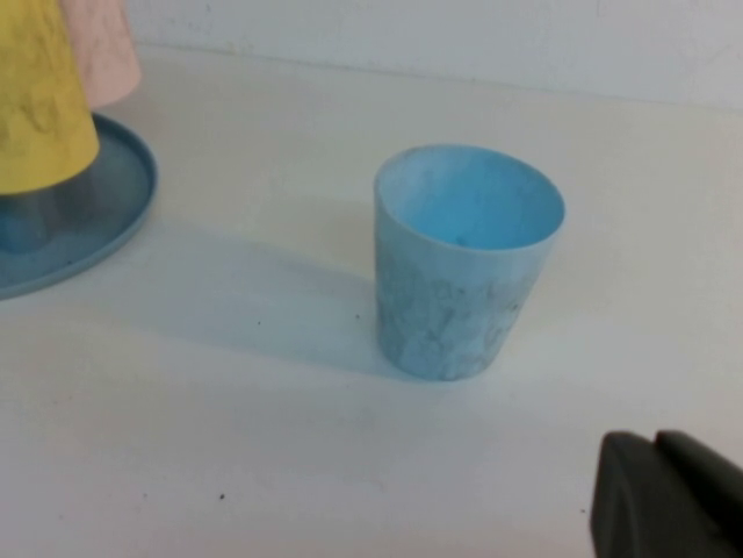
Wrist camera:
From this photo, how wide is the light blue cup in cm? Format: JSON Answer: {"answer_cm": 6.8}
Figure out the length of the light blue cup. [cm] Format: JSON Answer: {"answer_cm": 10.4}
